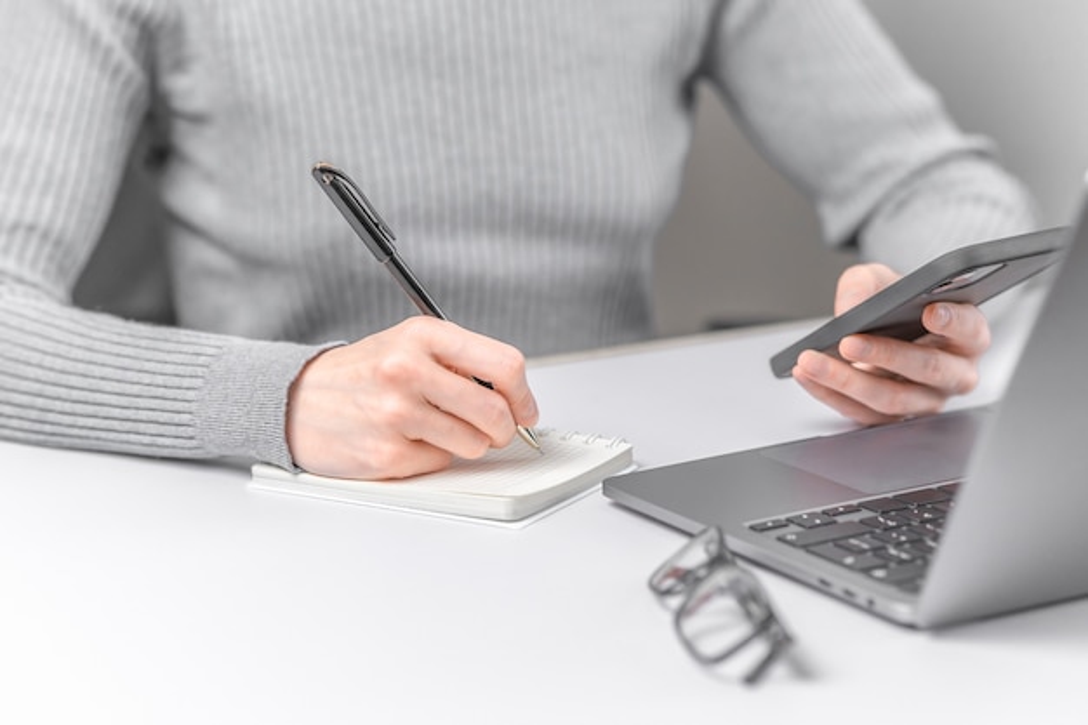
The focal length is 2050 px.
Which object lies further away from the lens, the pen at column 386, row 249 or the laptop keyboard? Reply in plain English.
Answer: The pen sits farther back.
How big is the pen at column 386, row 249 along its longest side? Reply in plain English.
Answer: 156 mm or so.
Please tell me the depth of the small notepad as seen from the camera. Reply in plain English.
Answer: It's about 855 mm away.
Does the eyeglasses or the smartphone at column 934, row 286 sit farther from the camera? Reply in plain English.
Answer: That would be the smartphone.
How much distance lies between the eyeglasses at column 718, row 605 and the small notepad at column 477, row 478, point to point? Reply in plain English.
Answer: Best guess: 158 mm.
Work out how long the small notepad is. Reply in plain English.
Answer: I'd put the small notepad at 157 mm.
